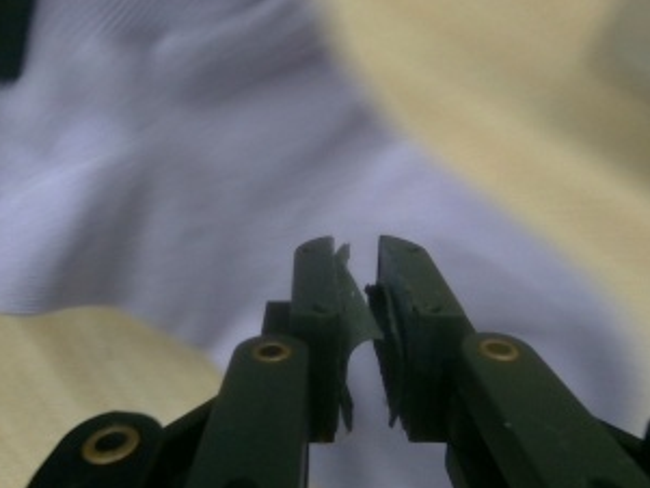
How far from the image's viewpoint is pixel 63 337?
0.150 metres

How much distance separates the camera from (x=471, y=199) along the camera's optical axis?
5.44 inches

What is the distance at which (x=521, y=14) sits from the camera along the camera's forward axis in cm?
15.4

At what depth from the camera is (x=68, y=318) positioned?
15.1 centimetres

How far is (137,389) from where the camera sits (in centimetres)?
14.0

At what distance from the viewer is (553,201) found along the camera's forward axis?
0.135m

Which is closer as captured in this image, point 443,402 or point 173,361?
point 443,402

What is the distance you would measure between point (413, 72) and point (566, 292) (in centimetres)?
8.4

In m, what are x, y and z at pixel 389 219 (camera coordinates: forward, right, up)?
(0.112, 0.015, 0.006)

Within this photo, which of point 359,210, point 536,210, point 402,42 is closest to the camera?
point 359,210

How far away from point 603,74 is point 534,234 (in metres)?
0.056

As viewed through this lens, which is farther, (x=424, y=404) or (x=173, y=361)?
(x=173, y=361)

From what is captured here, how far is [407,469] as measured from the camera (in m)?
0.115

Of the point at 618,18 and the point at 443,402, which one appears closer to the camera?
the point at 443,402

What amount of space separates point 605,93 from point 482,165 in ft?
0.138

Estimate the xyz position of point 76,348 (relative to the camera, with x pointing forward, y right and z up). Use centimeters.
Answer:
(14.8, -8.0, -3.4)

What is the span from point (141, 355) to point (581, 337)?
122mm

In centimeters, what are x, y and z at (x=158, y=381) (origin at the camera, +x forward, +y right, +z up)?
(14.0, -5.0, -4.1)

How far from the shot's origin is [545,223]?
133 mm

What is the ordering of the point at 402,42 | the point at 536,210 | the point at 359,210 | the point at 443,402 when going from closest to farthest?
the point at 443,402 < the point at 359,210 < the point at 536,210 < the point at 402,42

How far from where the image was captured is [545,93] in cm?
14.4

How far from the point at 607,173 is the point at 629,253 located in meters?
0.024
